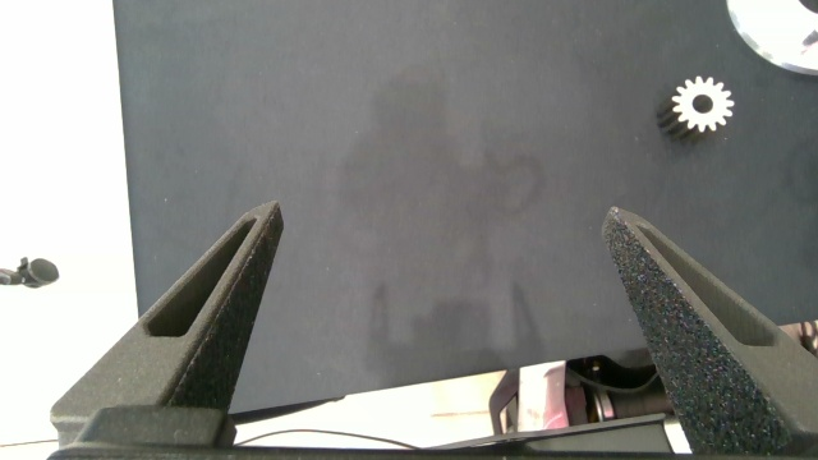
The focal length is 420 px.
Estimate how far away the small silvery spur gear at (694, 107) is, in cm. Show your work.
True size ≈ 4.4 cm
Edges: (688, 79), (700, 134)
Apparent size = √((700 - 688)² + (134 - 79)²) = 56 px
Distance from the camera = focal length · true size / apparent size = 420 · 4.4 / 56 = 33.0 cm
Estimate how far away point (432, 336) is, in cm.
33.0
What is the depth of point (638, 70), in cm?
33.8
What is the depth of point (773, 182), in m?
0.32
